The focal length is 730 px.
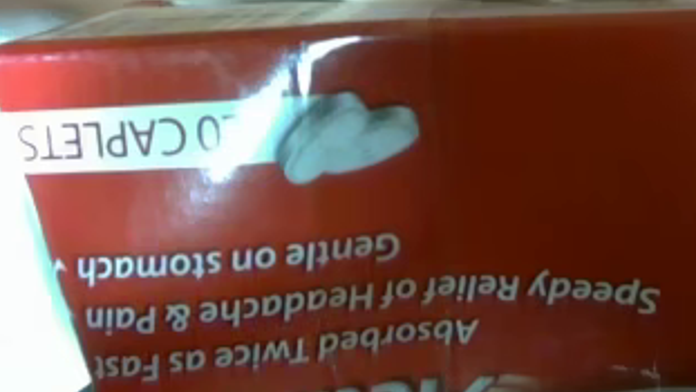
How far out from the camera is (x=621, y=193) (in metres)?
0.055

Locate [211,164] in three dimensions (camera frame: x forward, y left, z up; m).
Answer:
(0.056, 0.010, 0.002)

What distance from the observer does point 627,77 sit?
5.2cm

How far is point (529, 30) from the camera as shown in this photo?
5.1 cm

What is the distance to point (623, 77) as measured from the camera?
52 mm

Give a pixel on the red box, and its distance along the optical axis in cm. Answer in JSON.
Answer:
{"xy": [433, 260], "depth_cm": 5.8}

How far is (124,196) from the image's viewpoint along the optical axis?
57 millimetres

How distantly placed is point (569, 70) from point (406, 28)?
0.49 inches

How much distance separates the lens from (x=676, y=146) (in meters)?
0.053

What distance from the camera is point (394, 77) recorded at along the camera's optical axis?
53 mm

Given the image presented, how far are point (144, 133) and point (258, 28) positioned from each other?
0.46 inches

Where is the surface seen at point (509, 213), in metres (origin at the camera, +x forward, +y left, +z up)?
(0.056, -0.013, -0.001)

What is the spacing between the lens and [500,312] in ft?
0.195

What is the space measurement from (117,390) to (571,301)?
1.53 inches
